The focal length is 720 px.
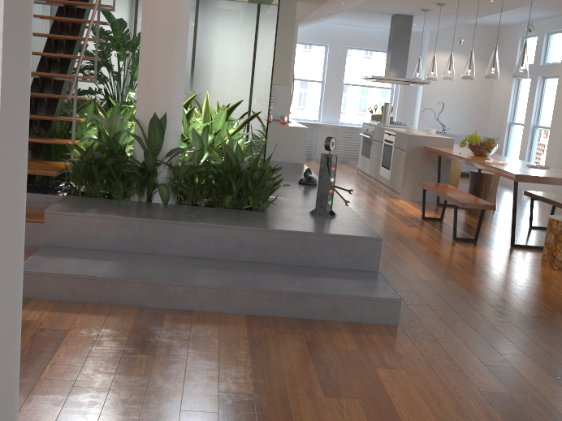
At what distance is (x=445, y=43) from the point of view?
13219 millimetres

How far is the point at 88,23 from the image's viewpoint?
21.1ft

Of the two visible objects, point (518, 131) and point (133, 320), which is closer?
point (133, 320)

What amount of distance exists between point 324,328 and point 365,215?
13.0 ft

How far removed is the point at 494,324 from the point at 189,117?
300 centimetres

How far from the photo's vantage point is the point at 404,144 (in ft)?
30.1

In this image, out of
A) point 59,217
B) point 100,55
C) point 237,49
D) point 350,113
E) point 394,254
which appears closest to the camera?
point 59,217

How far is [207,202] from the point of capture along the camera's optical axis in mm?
5059

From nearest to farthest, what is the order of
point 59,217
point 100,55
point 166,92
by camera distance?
point 59,217
point 166,92
point 100,55

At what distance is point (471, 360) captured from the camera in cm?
357

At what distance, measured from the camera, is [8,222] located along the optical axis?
3.48ft

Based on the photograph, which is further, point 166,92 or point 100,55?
point 100,55

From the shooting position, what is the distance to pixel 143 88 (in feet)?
16.1

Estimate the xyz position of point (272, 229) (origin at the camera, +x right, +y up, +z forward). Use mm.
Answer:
(-54, -121, 4471)

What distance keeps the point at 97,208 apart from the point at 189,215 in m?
0.59

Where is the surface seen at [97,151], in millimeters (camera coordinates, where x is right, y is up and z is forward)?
(-1289, 415, 5008)

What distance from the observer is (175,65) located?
4.90 metres

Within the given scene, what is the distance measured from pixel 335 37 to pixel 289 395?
11.4 meters

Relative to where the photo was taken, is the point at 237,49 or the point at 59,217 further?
the point at 237,49

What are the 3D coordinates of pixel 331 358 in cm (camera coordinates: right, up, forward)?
(24, -70, 341)

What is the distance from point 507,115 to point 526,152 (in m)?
1.15

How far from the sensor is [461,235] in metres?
7.04

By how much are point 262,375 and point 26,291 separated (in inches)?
58.4
